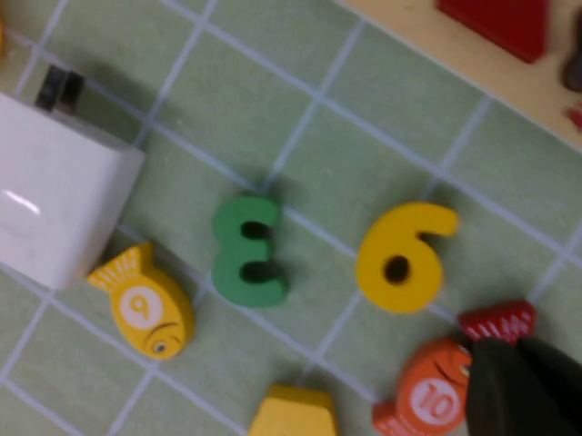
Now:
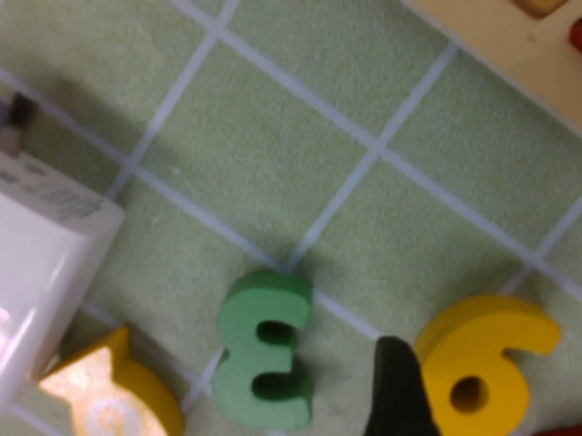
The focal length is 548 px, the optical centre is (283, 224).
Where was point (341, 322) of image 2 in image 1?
[303, 228]
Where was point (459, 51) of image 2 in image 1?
[366, 24]
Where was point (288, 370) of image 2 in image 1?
[266, 259]
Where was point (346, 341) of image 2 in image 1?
[309, 244]
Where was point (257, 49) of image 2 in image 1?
[231, 33]
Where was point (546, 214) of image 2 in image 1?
[443, 137]
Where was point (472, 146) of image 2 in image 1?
[385, 91]
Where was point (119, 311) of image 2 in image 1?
[144, 230]
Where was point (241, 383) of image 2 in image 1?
[232, 271]
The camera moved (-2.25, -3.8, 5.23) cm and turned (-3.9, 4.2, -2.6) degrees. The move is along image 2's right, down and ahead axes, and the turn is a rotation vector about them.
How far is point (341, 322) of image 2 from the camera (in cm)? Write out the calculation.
Same point in image 1: (303, 228)
Lens distortion: small
Corrected for the turn = (303, 228) rotated by (3.9, -4.2, 2.6) degrees = (263, 191)
Disparity in y = 191 - 322 = -131 px
Pixels from centre = 191 - 224 = -33 px
Depth = (focal length × move down - pixels from centre × move ahead) / disparity = (548 × (-3.8) - (-33) × 5.23) / (-131) = (-2082.4 - (-172.59)) / (-131) = -1909.81 / (-131) = 14.6 cm
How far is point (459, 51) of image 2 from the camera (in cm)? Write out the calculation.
Same point in image 1: (366, 24)
Lens distortion: small
Corrected for the turn = (366, 24) rotated by (3.9, -4.2, 2.6) degrees = (337, -14)
Disparity in x = 337 - 459 = -122 px
Pixels from centre = 337 - 283 = 54 px
Depth = (focal length × move right - pixels from centre × move ahead) / disparity = (548 × (-2.25) - 54 × 5.23) / (-122) = (-1233 - 282.42) / (-122) = -1515.42 / (-122) = 12.4 cm
